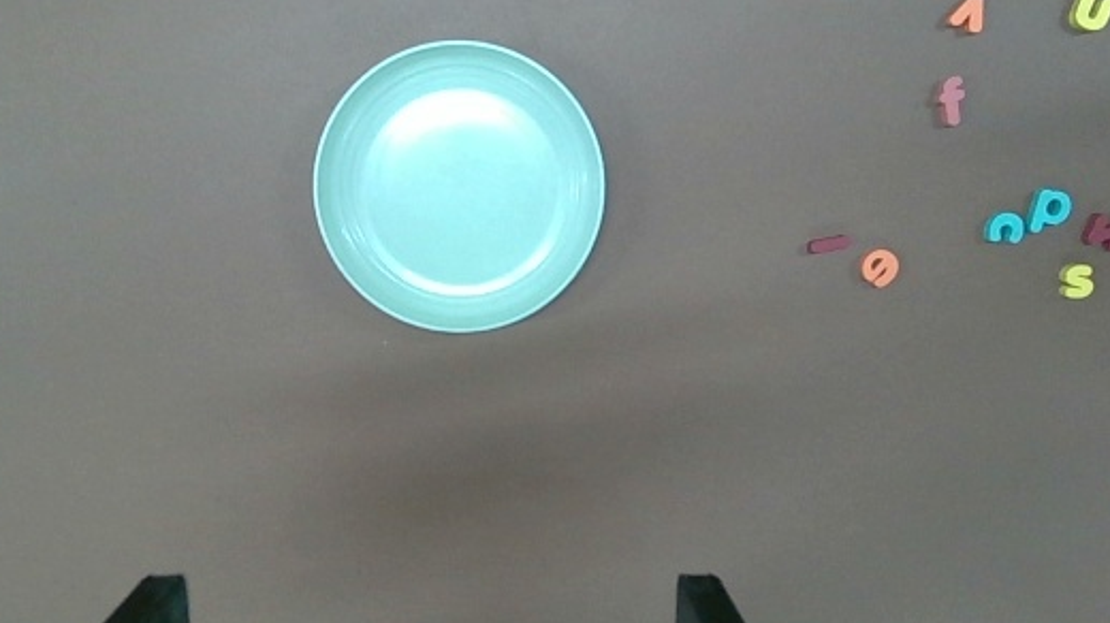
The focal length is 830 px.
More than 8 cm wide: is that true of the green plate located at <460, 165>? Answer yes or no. Yes
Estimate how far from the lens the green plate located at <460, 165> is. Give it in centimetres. 57.8 cm
